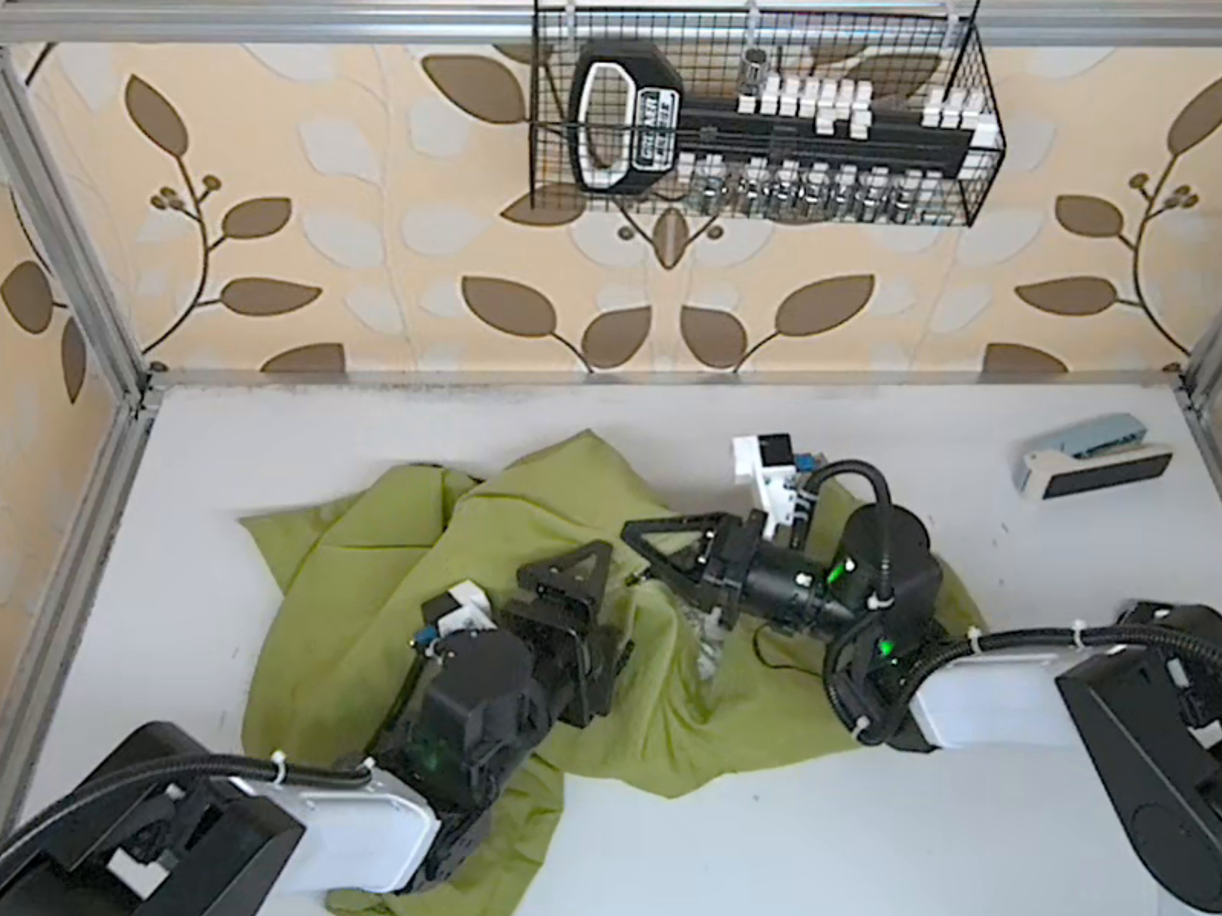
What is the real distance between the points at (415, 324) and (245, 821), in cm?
79.3
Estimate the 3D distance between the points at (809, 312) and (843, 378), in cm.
8.9
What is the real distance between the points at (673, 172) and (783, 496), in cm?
26.7
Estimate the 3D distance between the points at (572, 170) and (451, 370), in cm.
41.7
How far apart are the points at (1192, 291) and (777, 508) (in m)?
0.625
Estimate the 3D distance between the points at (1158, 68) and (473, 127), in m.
0.607
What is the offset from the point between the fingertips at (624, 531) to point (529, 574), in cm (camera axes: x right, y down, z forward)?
-7.0, 2.9, -4.7
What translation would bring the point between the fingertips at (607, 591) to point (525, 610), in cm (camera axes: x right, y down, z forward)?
-6.0, 0.6, -9.0
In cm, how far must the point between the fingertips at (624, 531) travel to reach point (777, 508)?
11.7
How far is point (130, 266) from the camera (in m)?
1.161
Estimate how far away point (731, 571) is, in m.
0.786
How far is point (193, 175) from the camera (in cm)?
107.1
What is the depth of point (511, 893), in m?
0.866
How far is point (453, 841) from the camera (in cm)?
69.3
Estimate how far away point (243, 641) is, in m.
1.012
